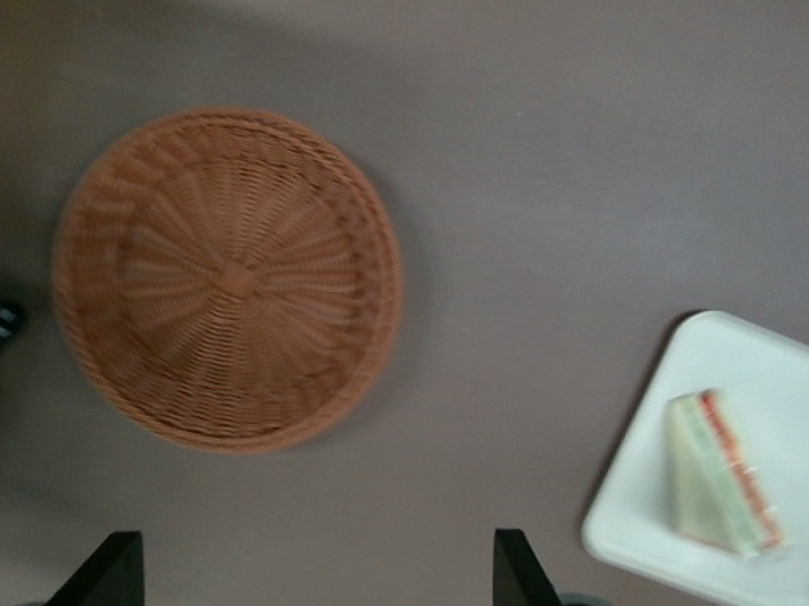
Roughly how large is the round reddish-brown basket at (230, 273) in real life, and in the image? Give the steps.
True size ≈ 29.3 cm
Edge pixels: (54, 280), (401, 280)
Apparent size = 401 - 54 = 347 px
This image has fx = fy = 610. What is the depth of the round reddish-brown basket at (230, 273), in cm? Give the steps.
Distance = focal length × true size / apparent size = 610 × 29.3 / 347 = 51.5 cm
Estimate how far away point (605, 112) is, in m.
0.546
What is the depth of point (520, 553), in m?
0.129
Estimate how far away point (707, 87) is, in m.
0.545
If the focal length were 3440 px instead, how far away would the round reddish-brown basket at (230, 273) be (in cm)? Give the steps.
Distance = focal length × true size / apparent size = 3440 × 29.3 / 347 = 290.5 cm
